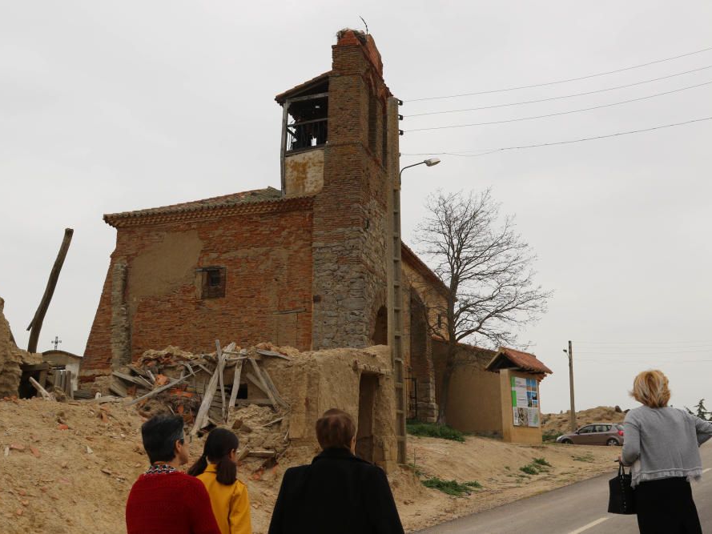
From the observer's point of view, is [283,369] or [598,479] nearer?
[283,369]

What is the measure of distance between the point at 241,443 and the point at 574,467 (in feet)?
46.7

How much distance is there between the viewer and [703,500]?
506 inches

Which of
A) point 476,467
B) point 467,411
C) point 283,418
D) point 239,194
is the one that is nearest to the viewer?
point 283,418

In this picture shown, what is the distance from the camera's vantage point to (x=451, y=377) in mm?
32611

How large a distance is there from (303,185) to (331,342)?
6.01 metres

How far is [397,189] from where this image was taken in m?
18.0

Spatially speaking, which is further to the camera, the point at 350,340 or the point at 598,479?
the point at 350,340

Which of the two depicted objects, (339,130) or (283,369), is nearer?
(283,369)

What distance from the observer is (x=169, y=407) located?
1410 centimetres

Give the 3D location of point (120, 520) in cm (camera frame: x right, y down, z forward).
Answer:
(-319, 344, 977)

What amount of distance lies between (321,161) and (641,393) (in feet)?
68.2

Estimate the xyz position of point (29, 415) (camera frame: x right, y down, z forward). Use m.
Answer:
(-5.08, 2.30, 11.21)

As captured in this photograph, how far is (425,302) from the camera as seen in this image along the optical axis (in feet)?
111

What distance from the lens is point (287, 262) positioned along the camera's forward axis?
77.8 feet

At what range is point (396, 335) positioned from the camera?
17.0 metres

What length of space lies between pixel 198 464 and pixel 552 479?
1746 cm

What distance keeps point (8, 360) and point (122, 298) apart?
1315cm

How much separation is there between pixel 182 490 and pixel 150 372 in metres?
12.1

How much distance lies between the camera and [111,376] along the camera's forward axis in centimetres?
1499

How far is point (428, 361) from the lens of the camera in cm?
3108

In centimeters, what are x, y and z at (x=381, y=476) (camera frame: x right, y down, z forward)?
(13, 105, 363)

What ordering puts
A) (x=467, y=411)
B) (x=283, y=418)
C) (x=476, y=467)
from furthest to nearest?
(x=467, y=411) > (x=476, y=467) > (x=283, y=418)
